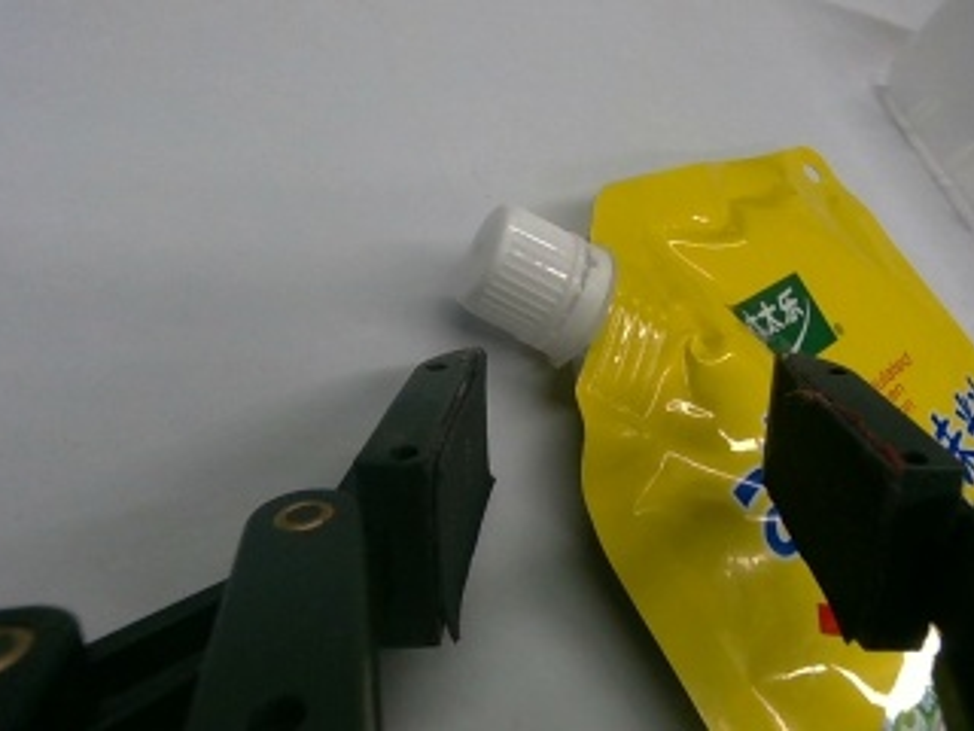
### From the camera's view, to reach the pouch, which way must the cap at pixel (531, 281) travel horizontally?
right

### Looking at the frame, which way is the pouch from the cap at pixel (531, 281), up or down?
down

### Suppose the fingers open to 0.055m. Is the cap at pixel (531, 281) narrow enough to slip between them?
yes

